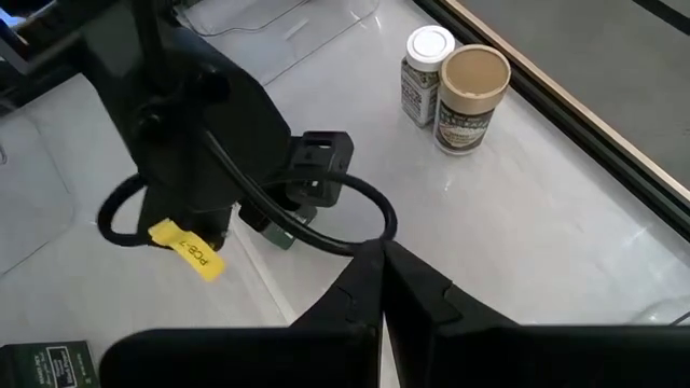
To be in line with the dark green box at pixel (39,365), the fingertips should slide 284 mm left.
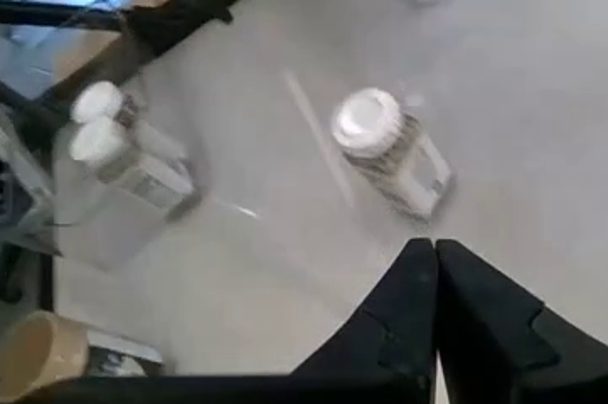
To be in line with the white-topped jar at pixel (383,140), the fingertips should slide 10 mm left.
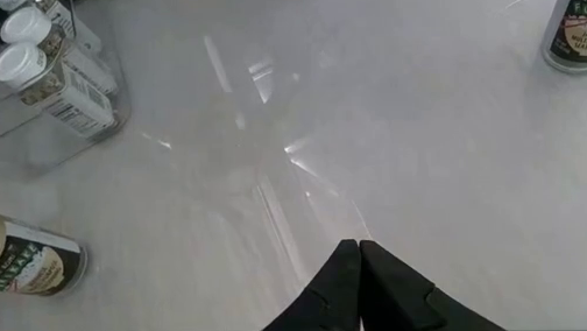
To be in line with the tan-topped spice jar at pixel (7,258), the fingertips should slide 257 mm left.
